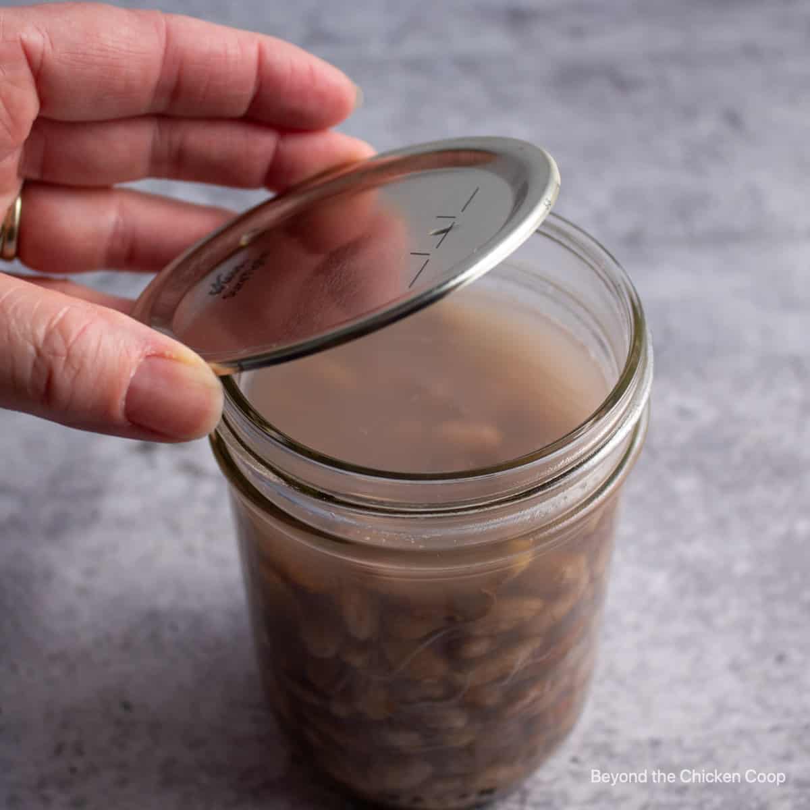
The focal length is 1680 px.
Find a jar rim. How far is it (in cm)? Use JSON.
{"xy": [523, 458], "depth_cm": 30.8}
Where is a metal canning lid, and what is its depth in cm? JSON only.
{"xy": [349, 251], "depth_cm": 33.6}
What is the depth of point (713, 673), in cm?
40.6
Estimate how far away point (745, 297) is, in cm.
49.1
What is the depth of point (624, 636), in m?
0.417
